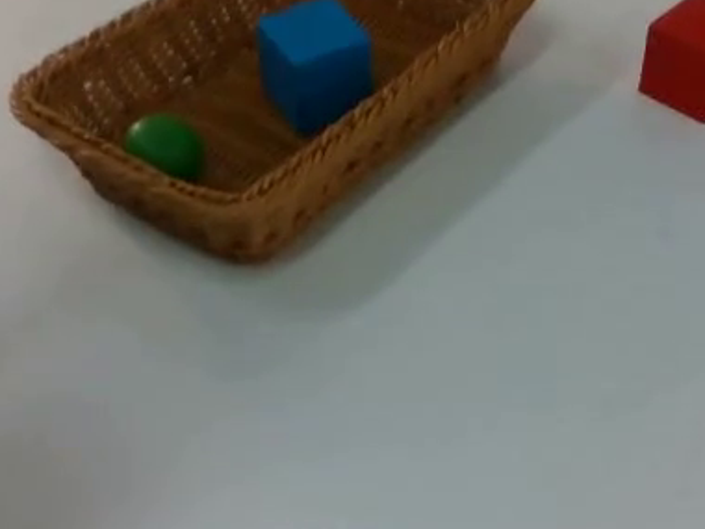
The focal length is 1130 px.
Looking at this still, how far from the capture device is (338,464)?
522 millimetres

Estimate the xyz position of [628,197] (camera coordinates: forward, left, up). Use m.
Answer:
(0.652, -0.158, 0.038)

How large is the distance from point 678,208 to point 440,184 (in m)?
0.135

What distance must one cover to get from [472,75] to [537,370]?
0.226 meters

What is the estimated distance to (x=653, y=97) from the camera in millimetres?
711

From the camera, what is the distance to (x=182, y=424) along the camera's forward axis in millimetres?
544

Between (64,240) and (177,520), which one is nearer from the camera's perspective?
(177,520)

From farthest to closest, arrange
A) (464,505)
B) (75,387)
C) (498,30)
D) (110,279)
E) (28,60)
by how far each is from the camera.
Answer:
1. (28,60)
2. (498,30)
3. (110,279)
4. (75,387)
5. (464,505)

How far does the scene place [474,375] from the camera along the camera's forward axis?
0.558m

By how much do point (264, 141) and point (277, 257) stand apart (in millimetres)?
105

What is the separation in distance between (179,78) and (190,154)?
0.323ft

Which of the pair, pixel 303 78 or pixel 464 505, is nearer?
pixel 464 505

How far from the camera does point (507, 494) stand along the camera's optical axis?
0.505 metres

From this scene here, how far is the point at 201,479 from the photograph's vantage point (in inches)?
20.46

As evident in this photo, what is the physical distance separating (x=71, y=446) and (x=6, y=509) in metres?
0.042

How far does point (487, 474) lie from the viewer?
0.513 metres

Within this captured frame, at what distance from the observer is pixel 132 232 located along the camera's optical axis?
2.124 ft

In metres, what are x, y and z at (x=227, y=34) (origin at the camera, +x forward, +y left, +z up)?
(0.744, 0.081, 0.149)

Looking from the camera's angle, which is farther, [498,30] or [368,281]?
[498,30]

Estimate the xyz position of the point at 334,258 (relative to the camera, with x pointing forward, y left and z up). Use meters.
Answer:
(0.624, 0.010, 0.003)

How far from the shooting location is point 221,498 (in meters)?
0.511

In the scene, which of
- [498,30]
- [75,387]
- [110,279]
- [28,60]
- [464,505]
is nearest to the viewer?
[464,505]

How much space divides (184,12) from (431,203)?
20.4 centimetres
